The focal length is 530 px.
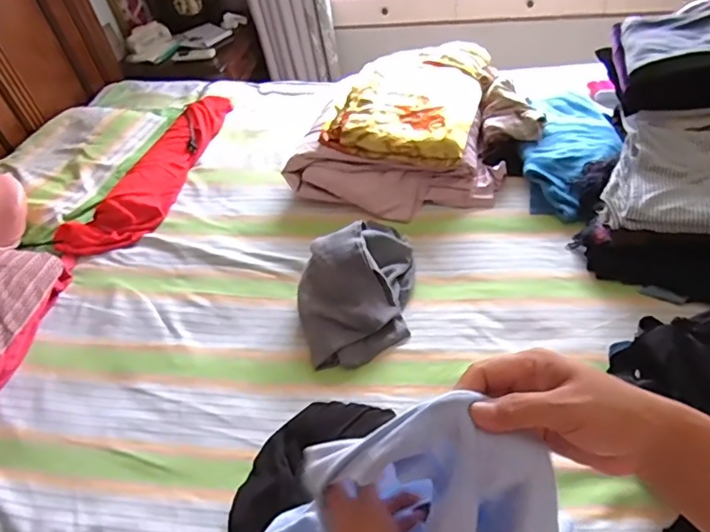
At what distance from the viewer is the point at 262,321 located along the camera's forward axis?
1104 mm

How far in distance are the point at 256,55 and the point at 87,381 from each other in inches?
67.99

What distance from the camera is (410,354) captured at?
3.221ft

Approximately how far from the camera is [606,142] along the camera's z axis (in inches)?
49.84

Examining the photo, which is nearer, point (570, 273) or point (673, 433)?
point (673, 433)

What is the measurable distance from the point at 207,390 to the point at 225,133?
0.910m

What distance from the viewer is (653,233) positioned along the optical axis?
953 millimetres

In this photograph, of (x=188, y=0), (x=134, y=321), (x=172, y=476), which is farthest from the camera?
(x=188, y=0)

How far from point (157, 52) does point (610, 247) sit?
1.898 meters

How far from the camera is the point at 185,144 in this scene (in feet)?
5.107

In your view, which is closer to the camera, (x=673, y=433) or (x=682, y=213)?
(x=673, y=433)

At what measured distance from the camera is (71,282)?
1250 mm

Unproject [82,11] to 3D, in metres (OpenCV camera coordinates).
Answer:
(-0.890, -0.840, 1.836)

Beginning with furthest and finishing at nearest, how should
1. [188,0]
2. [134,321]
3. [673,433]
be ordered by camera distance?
1. [188,0]
2. [134,321]
3. [673,433]

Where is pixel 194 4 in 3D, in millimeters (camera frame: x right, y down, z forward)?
(-659, -1086, 2273)

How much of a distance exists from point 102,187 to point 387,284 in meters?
0.884

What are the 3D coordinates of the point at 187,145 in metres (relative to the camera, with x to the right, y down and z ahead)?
(-0.471, -0.343, 1.556)

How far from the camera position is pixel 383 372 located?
3.169ft

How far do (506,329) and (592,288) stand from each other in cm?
19.6

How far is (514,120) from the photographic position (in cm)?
129.9

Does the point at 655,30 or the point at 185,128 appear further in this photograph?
the point at 185,128

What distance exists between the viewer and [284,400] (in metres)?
0.965

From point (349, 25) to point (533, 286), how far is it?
1766 millimetres
